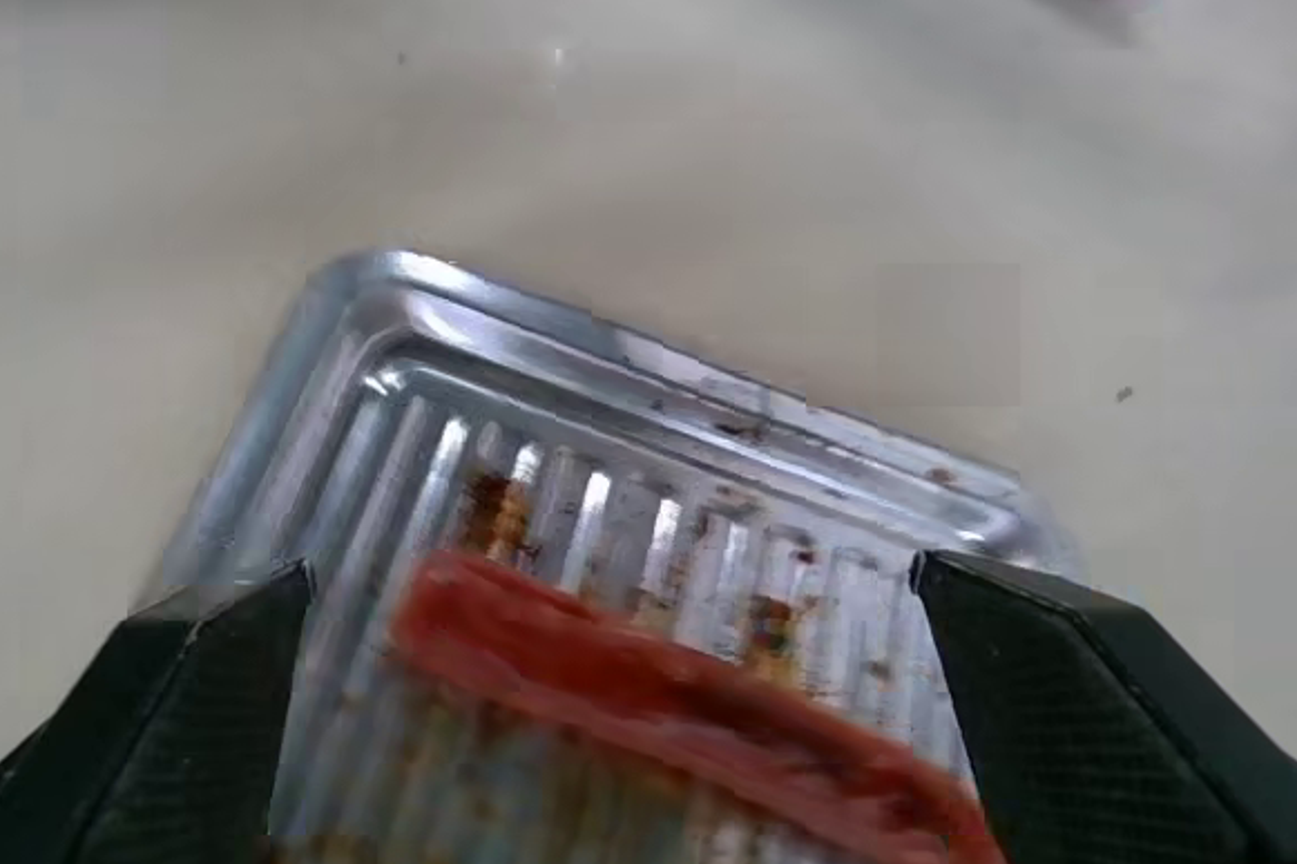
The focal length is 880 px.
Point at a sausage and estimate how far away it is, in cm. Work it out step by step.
Position in the image: (702, 720)
Edge pixels: (703, 782), (749, 675)
Span in the image = sqrt((749 - 703)**2 + (782 - 675)**2) = 116 px
Physical span ~ 1.7 cm
Depth = focal length * physical span / span in the image = 880 * 1.7 / 116 = 12.9 cm
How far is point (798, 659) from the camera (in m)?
0.147
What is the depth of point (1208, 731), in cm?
6.1
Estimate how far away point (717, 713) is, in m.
0.133
